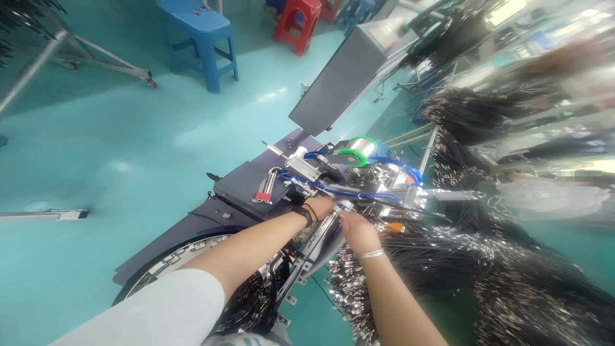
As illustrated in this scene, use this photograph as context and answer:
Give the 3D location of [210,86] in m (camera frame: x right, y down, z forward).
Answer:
(-0.728, -0.913, 1.208)

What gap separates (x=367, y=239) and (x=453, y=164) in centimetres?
102.0

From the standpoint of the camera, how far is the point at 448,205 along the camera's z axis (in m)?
0.72

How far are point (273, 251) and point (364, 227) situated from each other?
0.19 metres

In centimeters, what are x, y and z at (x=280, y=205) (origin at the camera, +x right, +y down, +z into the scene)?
(-7.4, 15.4, 52.3)

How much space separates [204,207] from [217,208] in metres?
0.05

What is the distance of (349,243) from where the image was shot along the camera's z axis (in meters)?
0.31

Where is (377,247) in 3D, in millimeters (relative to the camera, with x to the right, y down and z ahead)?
(153, 203, 304)

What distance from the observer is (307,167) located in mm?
457

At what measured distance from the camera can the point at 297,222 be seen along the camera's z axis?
0.33 meters

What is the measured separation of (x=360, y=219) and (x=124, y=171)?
60.72 inches

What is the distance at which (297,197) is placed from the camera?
1.916 ft

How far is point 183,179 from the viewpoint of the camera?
1071 millimetres

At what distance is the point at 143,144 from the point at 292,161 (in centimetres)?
121.3

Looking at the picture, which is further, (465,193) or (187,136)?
(187,136)

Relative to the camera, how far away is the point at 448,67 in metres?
2.08

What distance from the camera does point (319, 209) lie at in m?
0.38

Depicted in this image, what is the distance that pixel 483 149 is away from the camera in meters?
1.24

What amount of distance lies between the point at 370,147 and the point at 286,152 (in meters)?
0.39
